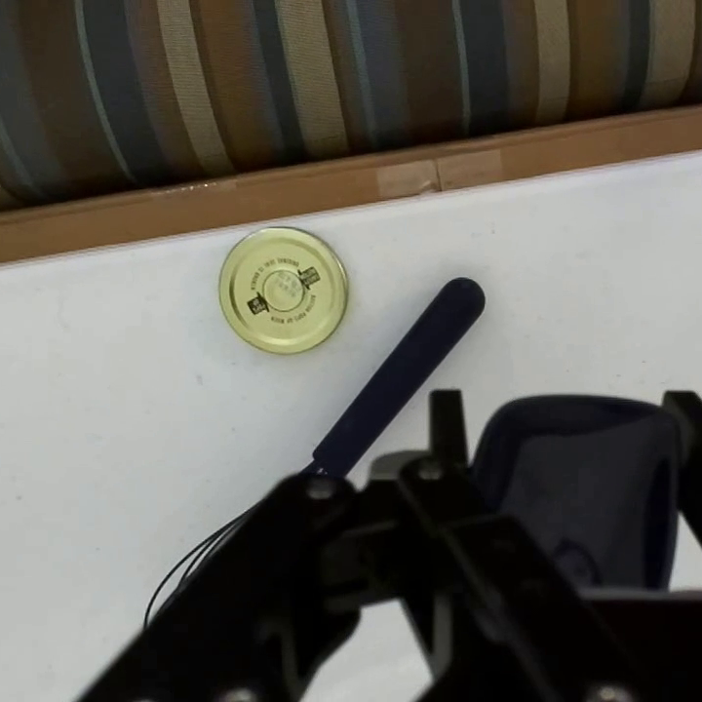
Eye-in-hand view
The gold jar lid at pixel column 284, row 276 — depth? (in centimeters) 37.3 cm
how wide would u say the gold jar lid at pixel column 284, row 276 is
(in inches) 2.6 in
